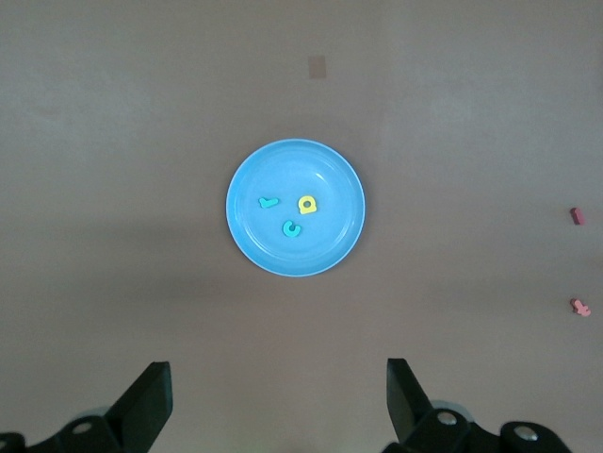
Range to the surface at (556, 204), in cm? approximately 55 centimetres
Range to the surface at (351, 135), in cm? approximately 52 centimetres
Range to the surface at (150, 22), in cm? approximately 49 centimetres
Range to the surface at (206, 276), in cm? approximately 56 centimetres
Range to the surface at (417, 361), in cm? approximately 59 centimetres
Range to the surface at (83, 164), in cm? approximately 53 centimetres
